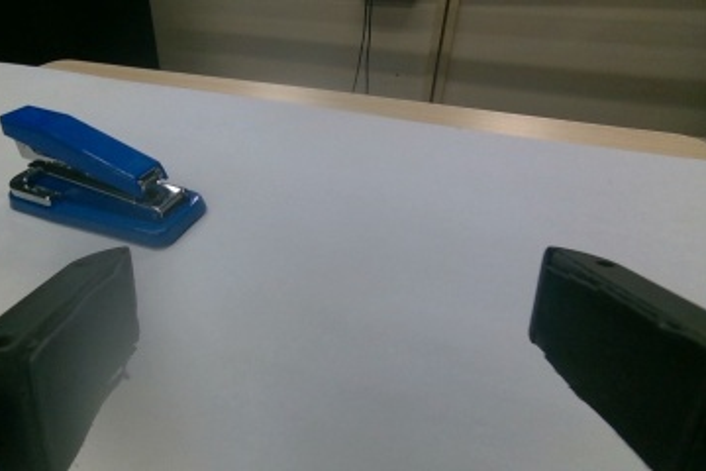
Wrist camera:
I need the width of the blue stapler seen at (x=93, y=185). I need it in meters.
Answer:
0.057
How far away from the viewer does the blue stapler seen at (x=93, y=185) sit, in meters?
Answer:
0.260
